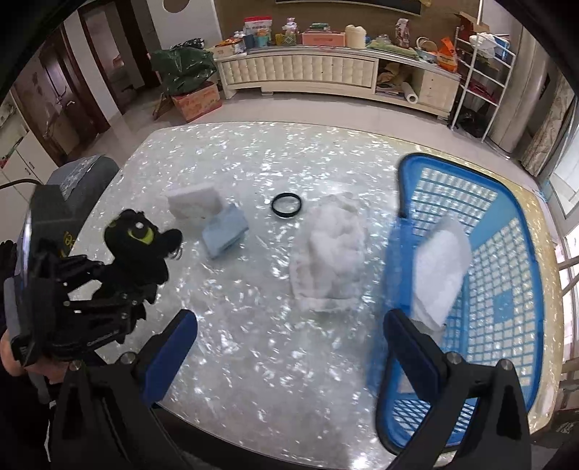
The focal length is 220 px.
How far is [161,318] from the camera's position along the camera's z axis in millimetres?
268

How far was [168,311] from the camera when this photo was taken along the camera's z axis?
0.894ft

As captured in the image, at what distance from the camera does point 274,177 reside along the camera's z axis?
0.37 metres

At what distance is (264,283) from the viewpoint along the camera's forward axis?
0.28m

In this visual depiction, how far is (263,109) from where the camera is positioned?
1291mm

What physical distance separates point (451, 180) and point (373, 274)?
15.6 cm

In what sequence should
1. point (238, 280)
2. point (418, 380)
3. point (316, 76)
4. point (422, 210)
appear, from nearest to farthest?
point (418, 380) < point (422, 210) < point (238, 280) < point (316, 76)

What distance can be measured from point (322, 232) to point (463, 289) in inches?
8.91

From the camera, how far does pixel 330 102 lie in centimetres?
127.3

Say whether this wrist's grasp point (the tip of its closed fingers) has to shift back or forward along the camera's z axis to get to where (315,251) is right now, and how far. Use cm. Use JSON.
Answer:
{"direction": "forward", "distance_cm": 13.9}

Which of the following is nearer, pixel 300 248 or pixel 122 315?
pixel 122 315

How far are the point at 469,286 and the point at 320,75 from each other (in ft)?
5.02

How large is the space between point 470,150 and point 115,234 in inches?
67.83

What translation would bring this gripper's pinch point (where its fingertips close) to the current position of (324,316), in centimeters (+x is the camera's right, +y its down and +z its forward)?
(4.0, 4.8, 12.7)

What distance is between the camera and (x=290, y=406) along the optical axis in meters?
0.21

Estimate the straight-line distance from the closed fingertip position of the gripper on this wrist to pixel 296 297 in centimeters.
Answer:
13.8

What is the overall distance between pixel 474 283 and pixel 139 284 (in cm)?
42.2

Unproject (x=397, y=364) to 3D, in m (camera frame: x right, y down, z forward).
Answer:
(0.067, 0.074, 0.113)

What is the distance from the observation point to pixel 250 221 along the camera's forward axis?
33.0 cm

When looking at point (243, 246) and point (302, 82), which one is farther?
point (302, 82)

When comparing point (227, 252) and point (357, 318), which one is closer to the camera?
point (357, 318)

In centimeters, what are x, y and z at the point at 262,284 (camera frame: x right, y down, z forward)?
(-3.7, 4.9, 28.2)

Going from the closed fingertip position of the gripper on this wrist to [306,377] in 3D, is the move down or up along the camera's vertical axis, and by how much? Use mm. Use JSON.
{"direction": "down", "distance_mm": 115}

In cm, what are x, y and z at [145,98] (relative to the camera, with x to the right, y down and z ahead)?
(-201.5, -205.0, 205.8)

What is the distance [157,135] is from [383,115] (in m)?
1.32

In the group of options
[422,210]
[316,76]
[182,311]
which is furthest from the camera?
[316,76]

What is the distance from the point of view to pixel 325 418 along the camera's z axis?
197 mm
